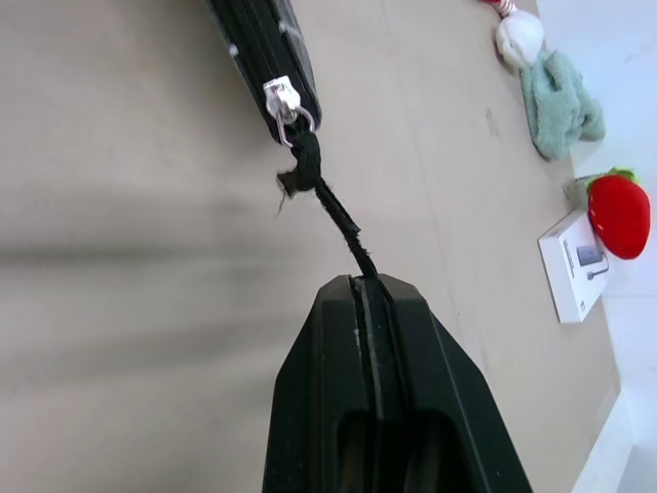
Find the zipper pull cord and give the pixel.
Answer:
(329,200)

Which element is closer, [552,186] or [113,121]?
[113,121]

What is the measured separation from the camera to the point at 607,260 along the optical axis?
0.52 metres

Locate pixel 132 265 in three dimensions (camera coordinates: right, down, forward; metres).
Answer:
(-0.071, 0.007, 0.150)

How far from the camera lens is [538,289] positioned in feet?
1.37

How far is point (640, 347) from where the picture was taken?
1.917ft

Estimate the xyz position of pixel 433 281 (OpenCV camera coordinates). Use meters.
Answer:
(0.077, 0.024, 0.287)

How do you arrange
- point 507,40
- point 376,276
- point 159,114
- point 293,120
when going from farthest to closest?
1. point 507,40
2. point 159,114
3. point 293,120
4. point 376,276

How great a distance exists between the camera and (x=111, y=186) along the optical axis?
0.15 m

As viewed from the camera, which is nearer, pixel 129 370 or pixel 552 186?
pixel 129 370

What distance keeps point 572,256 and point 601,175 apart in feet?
0.47

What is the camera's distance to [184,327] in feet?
0.52

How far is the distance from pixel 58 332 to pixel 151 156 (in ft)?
0.24

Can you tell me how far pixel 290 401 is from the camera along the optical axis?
0.06m

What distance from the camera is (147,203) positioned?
15.8 centimetres

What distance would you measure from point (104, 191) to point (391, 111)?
20.5 cm

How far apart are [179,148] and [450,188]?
0.23 m

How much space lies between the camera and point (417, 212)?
0.29 meters
